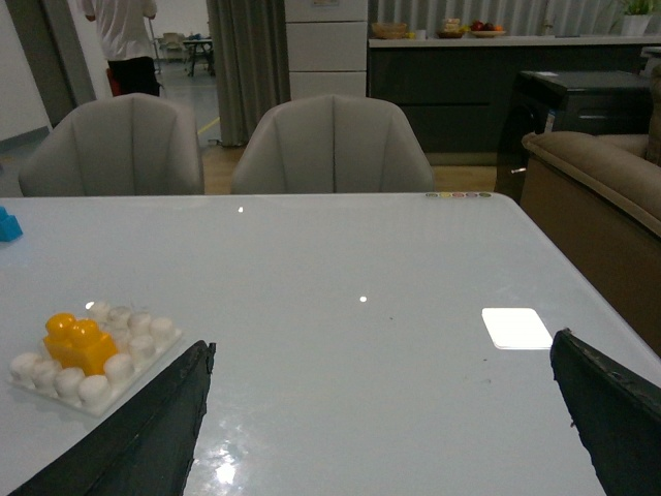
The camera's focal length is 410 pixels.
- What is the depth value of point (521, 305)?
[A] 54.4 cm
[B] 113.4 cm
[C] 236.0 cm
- A
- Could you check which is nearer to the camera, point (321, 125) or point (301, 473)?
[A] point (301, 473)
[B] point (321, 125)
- A
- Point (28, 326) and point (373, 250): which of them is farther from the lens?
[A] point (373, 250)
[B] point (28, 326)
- A
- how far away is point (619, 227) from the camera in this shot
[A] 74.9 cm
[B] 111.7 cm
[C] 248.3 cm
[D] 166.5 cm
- B
